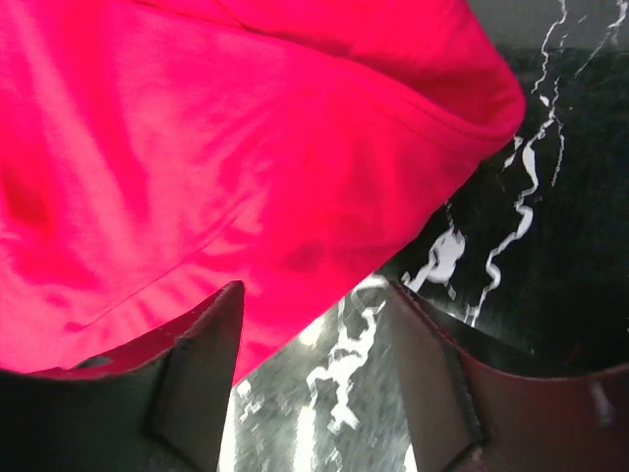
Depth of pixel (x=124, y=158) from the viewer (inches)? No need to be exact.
Roughly 7in.
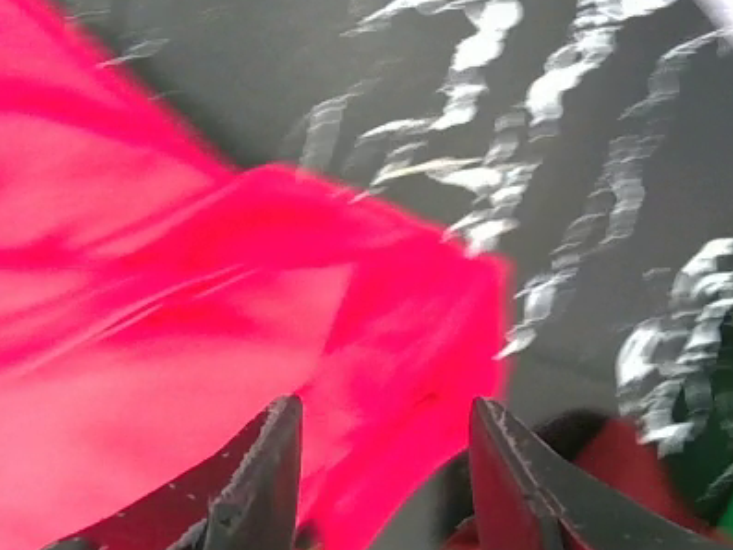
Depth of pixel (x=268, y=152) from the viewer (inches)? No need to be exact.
Roughly 10in.
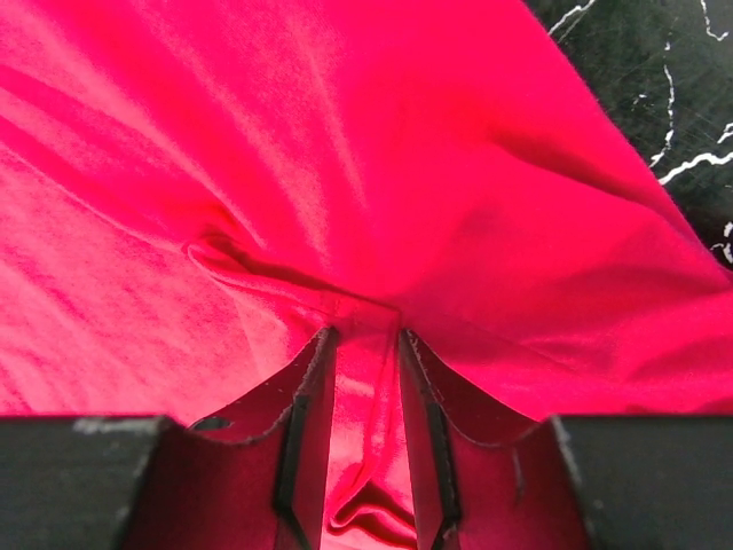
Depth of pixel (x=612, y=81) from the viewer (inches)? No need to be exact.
Roughly 4in.
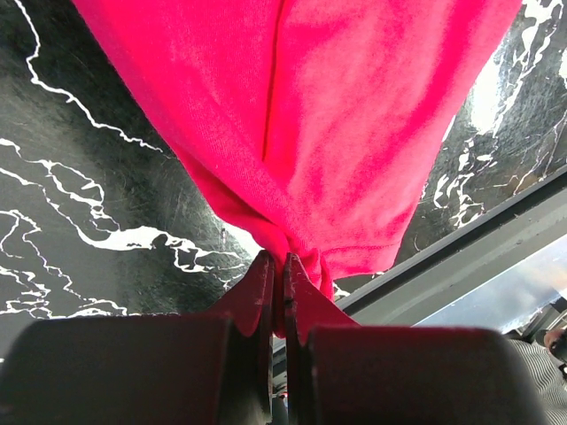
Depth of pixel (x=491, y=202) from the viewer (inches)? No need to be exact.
Roughly 11in.
